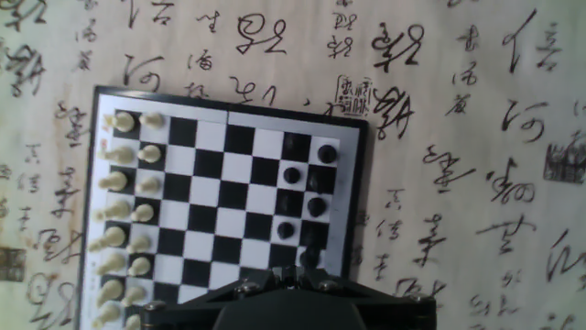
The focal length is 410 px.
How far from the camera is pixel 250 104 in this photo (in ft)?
1.122

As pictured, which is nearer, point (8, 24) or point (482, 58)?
point (482, 58)

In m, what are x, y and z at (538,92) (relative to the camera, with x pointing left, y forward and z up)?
(-0.189, 0.324, 0.054)

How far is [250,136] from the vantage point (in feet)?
1.080

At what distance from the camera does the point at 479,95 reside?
327mm

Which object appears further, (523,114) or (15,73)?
(15,73)

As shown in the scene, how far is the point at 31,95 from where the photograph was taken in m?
0.351

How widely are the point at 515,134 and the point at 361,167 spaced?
124mm

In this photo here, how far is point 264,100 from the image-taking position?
0.340m

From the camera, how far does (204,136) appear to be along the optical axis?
33.1cm

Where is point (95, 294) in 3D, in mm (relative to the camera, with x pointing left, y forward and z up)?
(167, 347, -111)

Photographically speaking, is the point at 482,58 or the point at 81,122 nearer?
the point at 482,58

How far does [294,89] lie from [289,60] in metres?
0.023

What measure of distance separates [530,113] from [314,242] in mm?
197

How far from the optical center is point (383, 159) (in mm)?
335

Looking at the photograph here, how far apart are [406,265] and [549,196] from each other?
0.124m

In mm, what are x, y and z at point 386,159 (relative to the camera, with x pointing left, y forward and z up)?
(-74, 335, 2)

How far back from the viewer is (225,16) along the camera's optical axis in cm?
33.6

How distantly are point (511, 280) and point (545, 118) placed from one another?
13.1 centimetres

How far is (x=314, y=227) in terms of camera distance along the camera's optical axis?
33.1 cm

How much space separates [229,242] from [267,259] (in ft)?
0.113
